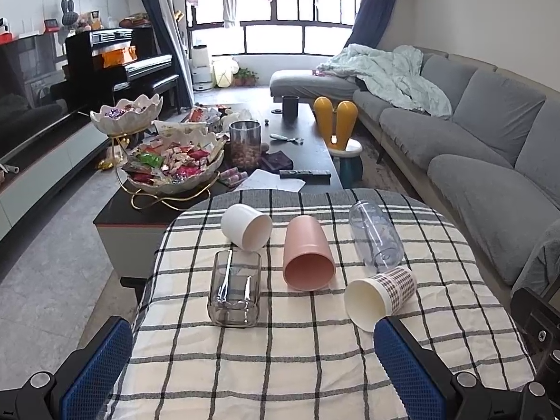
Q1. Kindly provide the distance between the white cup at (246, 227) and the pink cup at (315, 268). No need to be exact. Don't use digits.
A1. One hundred twenty-two millimetres.

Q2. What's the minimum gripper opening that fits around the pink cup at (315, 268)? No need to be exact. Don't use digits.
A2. Sixty-six millimetres.

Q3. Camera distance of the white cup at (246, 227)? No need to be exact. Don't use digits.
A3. Four hundred fifty millimetres.

